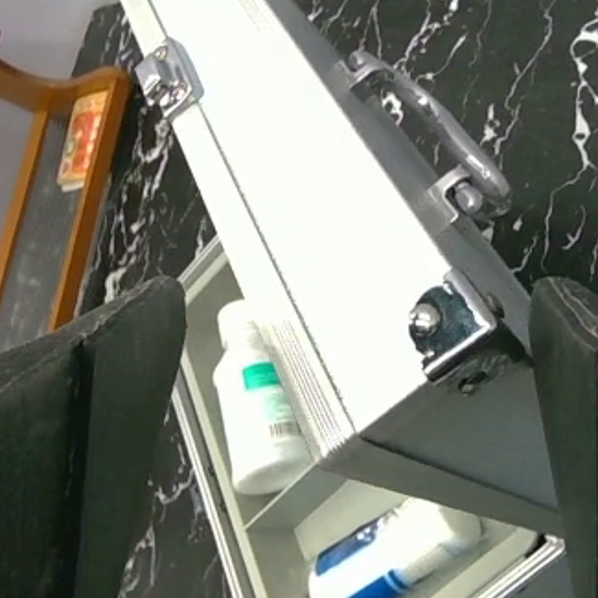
which closer to fingertip, the metal latch located at (166,76) or the white bottle located at (367,569)
The metal latch, it's closer.
